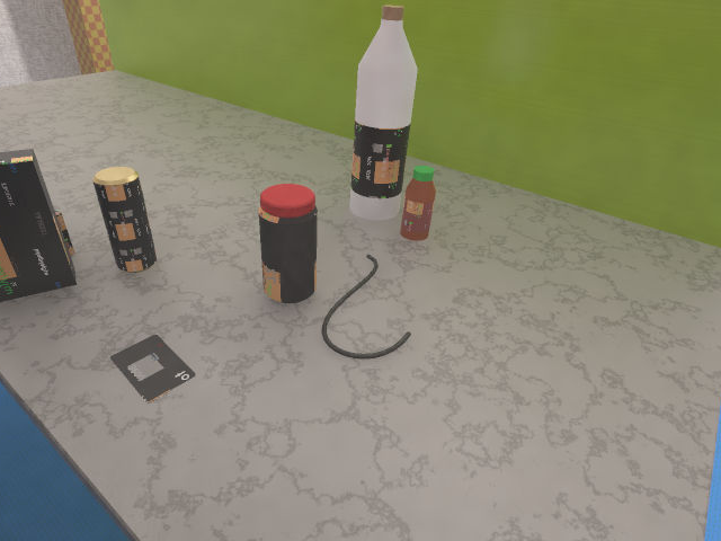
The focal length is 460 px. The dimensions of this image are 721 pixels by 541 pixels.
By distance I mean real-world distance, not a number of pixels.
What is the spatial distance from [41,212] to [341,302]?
14.55 inches

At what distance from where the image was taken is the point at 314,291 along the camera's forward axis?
589 millimetres

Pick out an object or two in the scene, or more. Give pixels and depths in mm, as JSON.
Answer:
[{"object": "can", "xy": [125, 218], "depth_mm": 557}, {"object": "bottle", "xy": [418, 204], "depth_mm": 690}]

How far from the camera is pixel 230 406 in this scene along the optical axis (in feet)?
1.44

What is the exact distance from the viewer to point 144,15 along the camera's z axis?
137.5 cm

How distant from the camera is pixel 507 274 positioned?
664 millimetres

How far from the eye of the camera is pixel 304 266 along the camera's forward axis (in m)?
0.55

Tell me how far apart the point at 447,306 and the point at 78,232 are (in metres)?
0.56

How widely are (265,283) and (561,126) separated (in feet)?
1.99

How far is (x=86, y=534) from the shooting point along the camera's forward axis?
1.14 m

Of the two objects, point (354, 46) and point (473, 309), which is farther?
point (354, 46)

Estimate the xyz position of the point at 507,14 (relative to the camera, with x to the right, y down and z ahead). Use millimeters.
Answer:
(253, -442, 802)

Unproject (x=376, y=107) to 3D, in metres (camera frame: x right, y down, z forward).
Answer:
(0.024, -0.239, 0.672)

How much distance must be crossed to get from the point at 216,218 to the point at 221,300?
22.4 centimetres

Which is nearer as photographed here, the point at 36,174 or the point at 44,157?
the point at 36,174

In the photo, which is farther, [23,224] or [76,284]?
[76,284]

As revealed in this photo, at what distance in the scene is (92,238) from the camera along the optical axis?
2.196 ft

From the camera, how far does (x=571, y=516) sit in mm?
377
